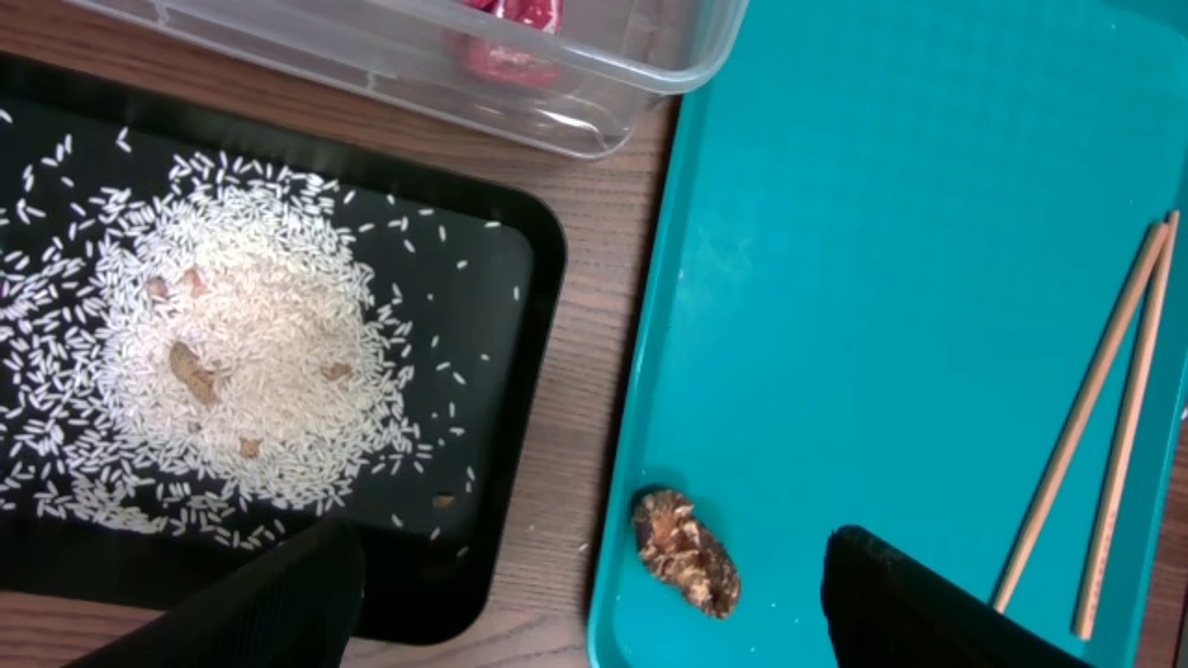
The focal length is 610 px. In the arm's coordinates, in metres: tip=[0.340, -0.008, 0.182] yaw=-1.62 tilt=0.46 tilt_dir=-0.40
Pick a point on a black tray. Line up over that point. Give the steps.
Black tray: at (71, 559)
Going straight down, the gripper lands at: (526, 400)
Error right in the picture ≈ -0.186 m
Error up in the picture ≈ -0.063 m
Picture right, in the arm's axes = (cos(yaw), sin(yaw)) = (cos(-1.62), sin(-1.62)) = (-0.049, -0.999)
Picture up, in the arm's axes = (-sin(yaw), cos(yaw)) = (0.999, -0.049)
Move = error right × picture right + error up × picture up = -0.186 × (-0.049, -0.999) + (-0.063) × (0.999, -0.049) = (-0.054, 0.189) m
Target = tip + move = (0.340, -0.008) + (-0.054, 0.189) = (0.286, 0.181) m
Distance to move = √((-0.054)² + 0.189²) = 0.197 m
Lined up before moving (within 0.02 m)? 0.197 ≥ 0.02, so no
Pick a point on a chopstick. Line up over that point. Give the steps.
Chopstick: at (1153, 308)
Going straight down, the gripper lands at: (526, 400)
Error right in the picture ≈ 0.342 m
Error up in the picture ≈ 0.045 m
Picture right, in the arm's axes = (cos(yaw), sin(yaw)) = (cos(-1.62), sin(-1.62)) = (-0.049, -0.999)
Picture up, in the arm's axes = (-sin(yaw), cos(yaw)) = (0.999, -0.049)
Move = error right × picture right + error up × picture up = 0.342 × (-0.049, -0.999) + 0.045 × (0.999, -0.049) = (0.028, -0.344) m
Target = tip + move = (0.340, -0.008) + (0.028, -0.344) = (0.368, -0.352) m
Distance to move = √(0.028² + (-0.344)²) = 0.345 m
Lined up before moving (within 0.02 m)? 0.345 ≥ 0.02, so no
